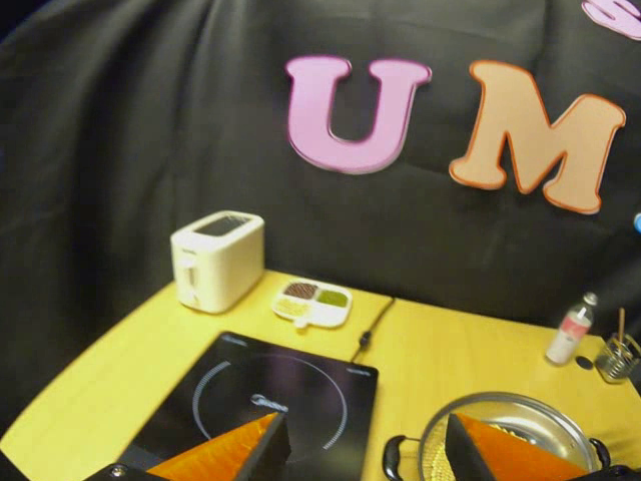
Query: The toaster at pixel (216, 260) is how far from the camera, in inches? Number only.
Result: 22.0
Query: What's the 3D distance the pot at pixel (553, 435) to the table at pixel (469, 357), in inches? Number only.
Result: 10.5
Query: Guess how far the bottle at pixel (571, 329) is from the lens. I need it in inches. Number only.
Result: 18.1
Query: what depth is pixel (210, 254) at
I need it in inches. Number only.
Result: 21.6
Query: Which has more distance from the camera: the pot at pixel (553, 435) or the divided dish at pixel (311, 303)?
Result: divided dish
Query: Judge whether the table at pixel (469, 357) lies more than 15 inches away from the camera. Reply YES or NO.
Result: YES
